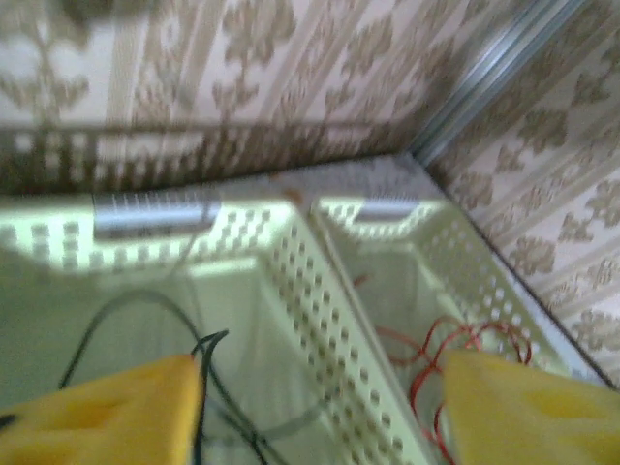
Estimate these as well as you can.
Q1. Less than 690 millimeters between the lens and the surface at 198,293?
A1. yes

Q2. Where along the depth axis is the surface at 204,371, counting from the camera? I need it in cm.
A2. 26.9

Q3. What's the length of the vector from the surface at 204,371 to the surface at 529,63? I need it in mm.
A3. 591

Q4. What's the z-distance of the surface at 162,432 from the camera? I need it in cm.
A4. 6.9

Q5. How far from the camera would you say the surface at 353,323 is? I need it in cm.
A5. 26.1

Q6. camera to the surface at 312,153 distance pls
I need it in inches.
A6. 19.4

